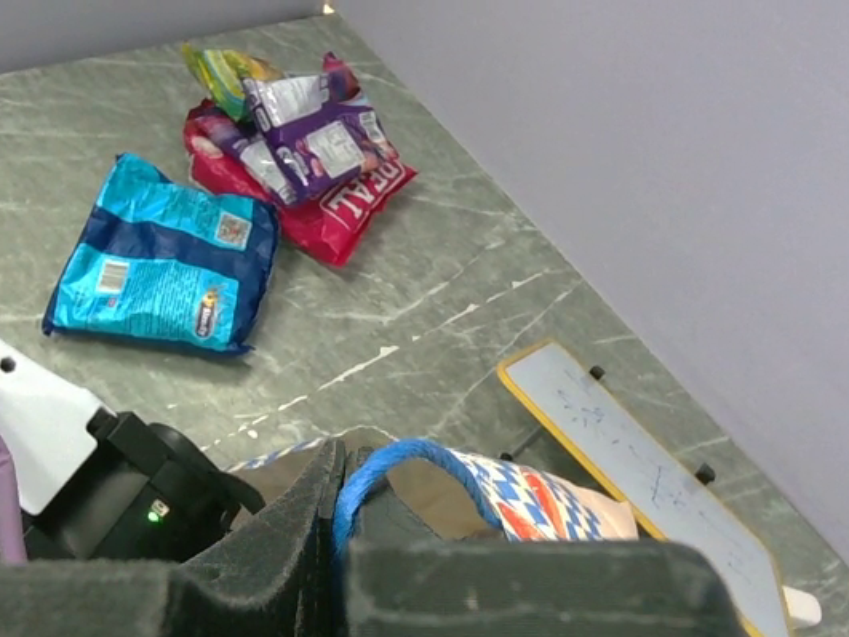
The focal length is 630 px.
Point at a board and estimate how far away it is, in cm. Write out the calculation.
Location: (625, 460)
Edge pixels: (522, 351), (792, 627)
Apparent size = √((792 - 522)² + (627 - 351)²) = 386 px
True size ≈ 29.9 cm
Depth = focal length × true size / apparent size = 630 × 29.9 / 386 = 48.8 cm
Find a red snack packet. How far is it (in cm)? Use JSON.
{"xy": [326, 228], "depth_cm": 63.9}
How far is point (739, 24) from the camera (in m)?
0.53
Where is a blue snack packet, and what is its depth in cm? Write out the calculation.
Location: (171, 260)
Edge pixels: (78, 240), (260, 306)
Apparent size = √((260 - 78)² + (306 - 240)²) = 194 px
True size ≈ 16.5 cm
Depth = focal length × true size / apparent size = 630 × 16.5 / 194 = 53.6 cm
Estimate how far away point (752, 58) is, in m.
0.53
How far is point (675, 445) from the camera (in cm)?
66.7
